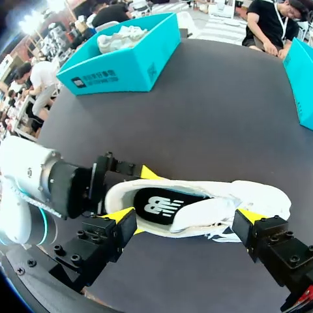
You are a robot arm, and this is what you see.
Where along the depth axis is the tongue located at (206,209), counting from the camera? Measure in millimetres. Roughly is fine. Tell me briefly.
Looks like 131 mm.
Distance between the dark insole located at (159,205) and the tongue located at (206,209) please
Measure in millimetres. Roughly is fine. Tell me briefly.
The distance is about 96 mm.
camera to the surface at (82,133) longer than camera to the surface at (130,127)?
yes
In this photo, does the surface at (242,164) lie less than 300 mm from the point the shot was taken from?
yes
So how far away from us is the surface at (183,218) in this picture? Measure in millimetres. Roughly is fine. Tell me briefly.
That's 128 mm.
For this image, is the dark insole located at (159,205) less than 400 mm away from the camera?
yes
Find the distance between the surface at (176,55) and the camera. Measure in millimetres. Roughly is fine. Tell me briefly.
The surface at (176,55) sits about 362 mm away.
